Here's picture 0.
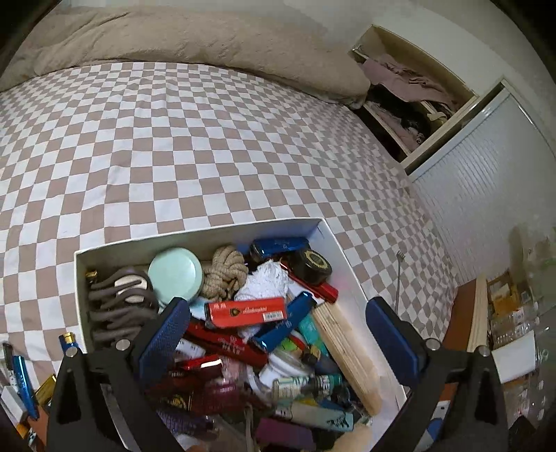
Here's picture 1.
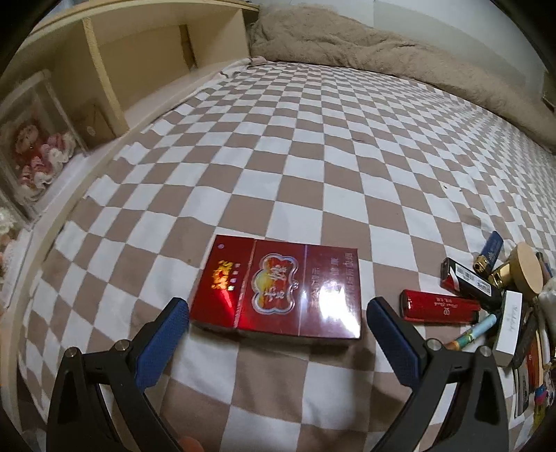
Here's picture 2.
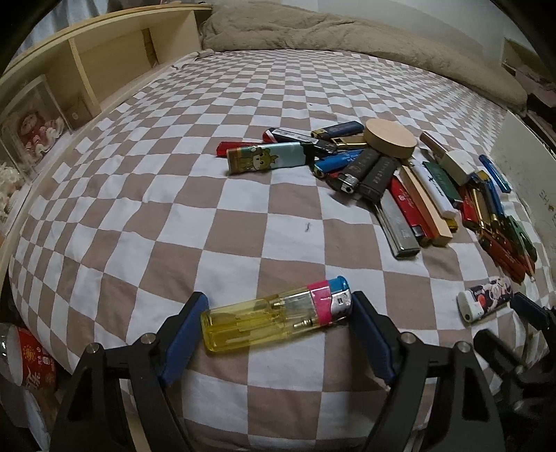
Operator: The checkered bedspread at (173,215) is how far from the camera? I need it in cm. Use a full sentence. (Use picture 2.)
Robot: The z-distance from the camera to the checkered bedspread at (173,215) is 15.4cm.
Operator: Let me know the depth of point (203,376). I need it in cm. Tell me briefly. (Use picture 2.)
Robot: The z-distance from the camera to point (203,376) is 9.3cm.
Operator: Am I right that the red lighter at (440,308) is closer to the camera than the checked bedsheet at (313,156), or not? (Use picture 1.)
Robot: yes
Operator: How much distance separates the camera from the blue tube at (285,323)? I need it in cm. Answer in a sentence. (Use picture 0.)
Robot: The camera's distance to the blue tube at (285,323) comes out to 18.5cm.
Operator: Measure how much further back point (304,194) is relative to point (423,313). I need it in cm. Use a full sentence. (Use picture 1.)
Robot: The camera's distance to point (304,194) is greater than its distance to point (423,313) by 7.5cm.
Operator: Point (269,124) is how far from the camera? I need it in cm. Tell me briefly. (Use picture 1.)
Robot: The depth of point (269,124) is 27.2cm.
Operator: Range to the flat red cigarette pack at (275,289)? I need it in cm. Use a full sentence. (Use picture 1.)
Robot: Looking through the camera, the flat red cigarette pack at (275,289) is about 10.7cm away.
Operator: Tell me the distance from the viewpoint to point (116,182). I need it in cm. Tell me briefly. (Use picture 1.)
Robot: The picture puts point (116,182) at a depth of 20.7cm.
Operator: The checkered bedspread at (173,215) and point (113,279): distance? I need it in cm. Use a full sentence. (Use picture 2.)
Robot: The estimated distance from point (113,279) to the checkered bedspread at (173,215) is 7.0cm.
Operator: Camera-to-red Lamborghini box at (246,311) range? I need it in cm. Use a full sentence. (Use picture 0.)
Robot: The picture puts the red Lamborghini box at (246,311) at a depth of 16.7cm.
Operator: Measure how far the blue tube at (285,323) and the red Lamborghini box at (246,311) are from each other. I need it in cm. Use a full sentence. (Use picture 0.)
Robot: The distance separating the blue tube at (285,323) and the red Lamborghini box at (246,311) is roughly 4.1cm.
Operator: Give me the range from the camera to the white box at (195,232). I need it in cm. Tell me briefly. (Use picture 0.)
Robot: The white box at (195,232) is at a depth of 16.8cm.
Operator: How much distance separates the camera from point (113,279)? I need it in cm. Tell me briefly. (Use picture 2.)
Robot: The camera sees point (113,279) at a depth of 11.9cm.
